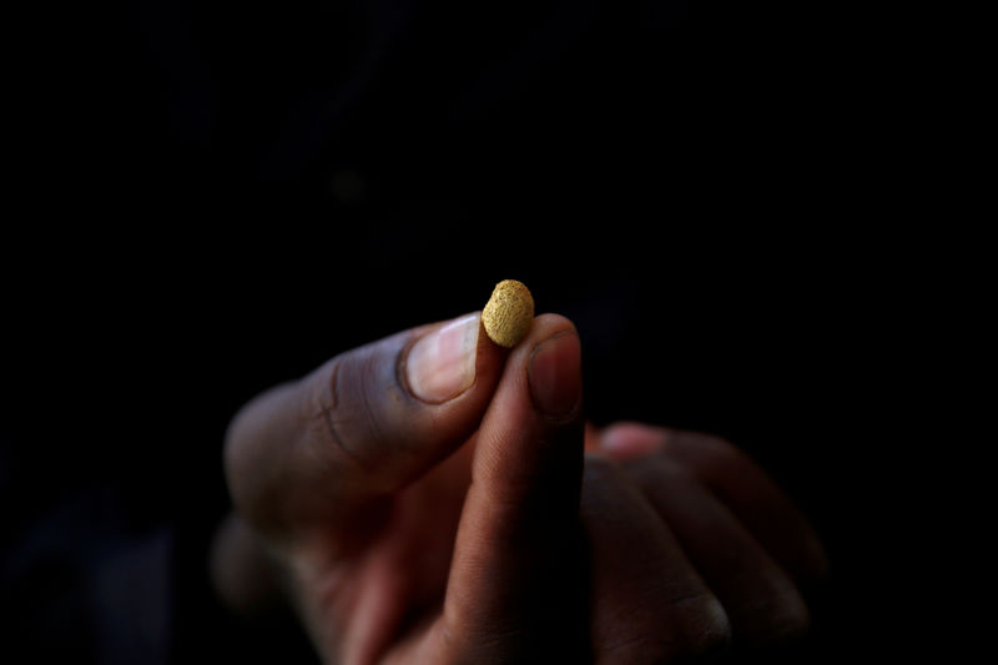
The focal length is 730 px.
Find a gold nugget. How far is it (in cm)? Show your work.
Pixel: (508, 313)
Edges: (502, 346), (514, 280)
Size in the image = sqrt((514 - 502)^2 + (346 - 280)^2) = 67 px
Real size ≈ 1.2 cm
Depth = focal length * real size / size in the image = 730 * 1.2 / 67 = 13.1 cm
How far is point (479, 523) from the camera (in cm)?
13.6
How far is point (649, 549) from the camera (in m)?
0.159
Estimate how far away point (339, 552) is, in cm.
16.9
